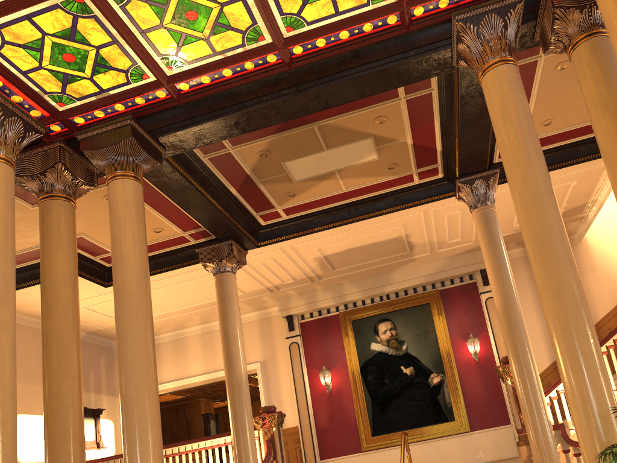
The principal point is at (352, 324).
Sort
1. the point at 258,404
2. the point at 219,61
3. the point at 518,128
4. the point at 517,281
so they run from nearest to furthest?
the point at 518,128, the point at 219,61, the point at 517,281, the point at 258,404

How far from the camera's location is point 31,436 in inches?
423

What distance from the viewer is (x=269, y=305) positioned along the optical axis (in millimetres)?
13598

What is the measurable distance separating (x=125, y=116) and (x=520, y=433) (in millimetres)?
7036

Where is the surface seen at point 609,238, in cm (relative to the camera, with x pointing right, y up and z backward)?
(614, 205, -1245)

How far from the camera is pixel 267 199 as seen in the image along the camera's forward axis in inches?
320

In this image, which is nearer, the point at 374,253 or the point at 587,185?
the point at 587,185

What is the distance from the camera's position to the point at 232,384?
8095 millimetres

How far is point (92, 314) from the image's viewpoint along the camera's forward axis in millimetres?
11855

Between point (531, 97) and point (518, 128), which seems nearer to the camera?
point (518, 128)

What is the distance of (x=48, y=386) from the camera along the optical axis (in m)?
5.07

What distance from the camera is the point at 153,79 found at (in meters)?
5.35

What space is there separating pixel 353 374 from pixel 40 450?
22.7 feet

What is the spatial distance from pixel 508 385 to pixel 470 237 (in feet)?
13.8

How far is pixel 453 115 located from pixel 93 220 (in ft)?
17.6

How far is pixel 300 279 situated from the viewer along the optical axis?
39.8 feet

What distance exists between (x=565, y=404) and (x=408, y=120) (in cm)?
499

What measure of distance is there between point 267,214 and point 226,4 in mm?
4077

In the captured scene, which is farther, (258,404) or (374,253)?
(258,404)

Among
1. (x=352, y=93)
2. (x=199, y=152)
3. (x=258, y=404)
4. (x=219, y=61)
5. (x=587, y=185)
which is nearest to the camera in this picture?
(x=219, y=61)

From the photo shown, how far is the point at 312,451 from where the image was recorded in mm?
12464

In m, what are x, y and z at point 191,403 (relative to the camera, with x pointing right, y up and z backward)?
(-4.85, -2.43, -16.21)

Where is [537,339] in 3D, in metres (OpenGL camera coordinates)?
(4.42, -0.33, -12.29)
